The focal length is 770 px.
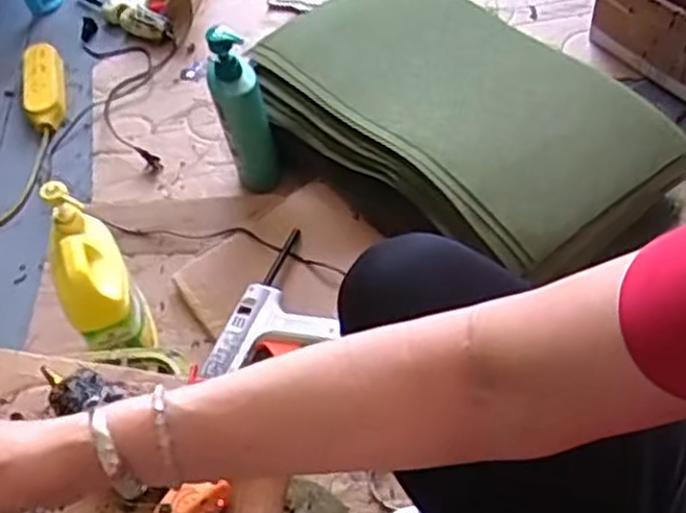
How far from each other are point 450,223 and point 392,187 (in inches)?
4.02

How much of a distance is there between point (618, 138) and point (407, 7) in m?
0.386

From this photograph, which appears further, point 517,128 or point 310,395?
point 517,128

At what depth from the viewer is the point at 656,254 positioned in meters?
0.315

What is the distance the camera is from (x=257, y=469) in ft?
1.332

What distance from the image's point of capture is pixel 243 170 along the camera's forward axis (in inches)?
45.57

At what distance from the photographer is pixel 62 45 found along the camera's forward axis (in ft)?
4.653

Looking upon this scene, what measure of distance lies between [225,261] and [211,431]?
2.272 feet

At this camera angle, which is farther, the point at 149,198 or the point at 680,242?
the point at 149,198

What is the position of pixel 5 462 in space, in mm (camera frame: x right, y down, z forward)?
(-163, 101, 380)

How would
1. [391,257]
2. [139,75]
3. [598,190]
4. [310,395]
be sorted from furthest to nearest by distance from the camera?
[139,75]
[598,190]
[391,257]
[310,395]

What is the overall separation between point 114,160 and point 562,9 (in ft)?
2.711

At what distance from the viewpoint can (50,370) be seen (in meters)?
0.617

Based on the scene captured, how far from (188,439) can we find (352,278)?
23.8 cm

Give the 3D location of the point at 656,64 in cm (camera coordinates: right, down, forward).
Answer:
(51.8, -31.7, 125.4)

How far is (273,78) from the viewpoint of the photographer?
1136 millimetres

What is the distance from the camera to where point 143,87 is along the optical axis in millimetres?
1350

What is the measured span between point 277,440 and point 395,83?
766mm

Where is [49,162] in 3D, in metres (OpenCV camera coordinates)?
(-0.465, -0.148, 1.277)

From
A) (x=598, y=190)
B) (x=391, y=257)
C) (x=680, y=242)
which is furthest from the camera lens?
(x=598, y=190)

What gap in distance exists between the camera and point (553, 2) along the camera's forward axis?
1.411m

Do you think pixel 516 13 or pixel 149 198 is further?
pixel 516 13

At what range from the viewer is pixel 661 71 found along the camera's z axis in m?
1.252
